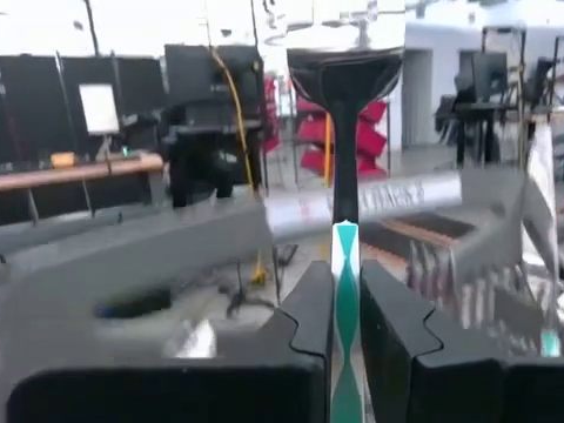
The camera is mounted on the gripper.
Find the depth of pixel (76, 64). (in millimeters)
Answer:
Around 2623 millimeters.
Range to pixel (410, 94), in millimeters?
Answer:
Around 4605 millimeters.
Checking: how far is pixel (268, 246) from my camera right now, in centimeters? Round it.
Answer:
Around 14 centimeters.
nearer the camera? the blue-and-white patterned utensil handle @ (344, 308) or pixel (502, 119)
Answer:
The blue-and-white patterned utensil handle @ (344, 308).
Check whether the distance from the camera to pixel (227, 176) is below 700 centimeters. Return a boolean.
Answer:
True
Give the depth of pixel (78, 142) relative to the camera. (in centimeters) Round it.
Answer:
Around 245 centimeters.
